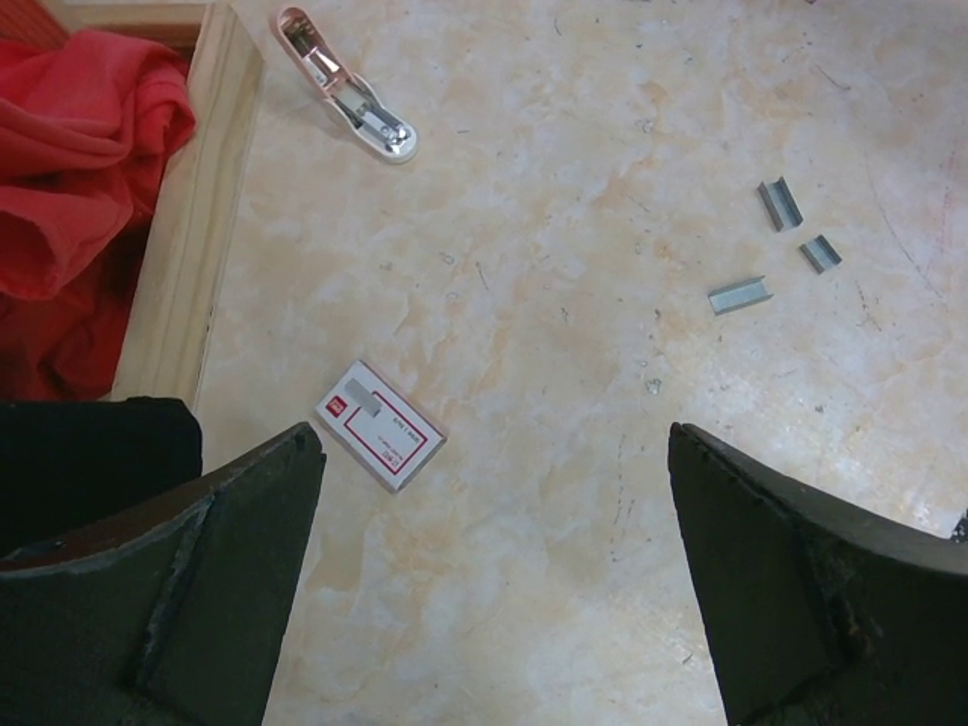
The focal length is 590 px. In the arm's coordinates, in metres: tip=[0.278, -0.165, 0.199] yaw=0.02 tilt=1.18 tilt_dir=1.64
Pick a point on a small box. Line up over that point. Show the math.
Small box: at (390, 439)
Going straight down, the gripper lands at: (543, 499)
Error right in the picture ≈ -0.082 m
Error up in the picture ≈ 0.032 m
Picture right, in the arm's axes = (cos(yaw), sin(yaw)) = (cos(0.02), sin(0.02)) = (1.000, 0.020)
Picture up, in the arm's axes = (-sin(yaw), cos(yaw)) = (-0.020, 1.000)
Move = error right × picture right + error up × picture up = -0.082 × (1.000, 0.020) + 0.032 × (-0.020, 1.000) = (-0.083, 0.030) m
New position = tip + move = (0.278, -0.165) + (-0.083, 0.030) = (0.195, -0.135) m
Distance to move = √((-0.083)² + 0.030²) = 0.088 m
Lined up before moving (within 0.02 m)? 0.088 ≥ 0.02, so no
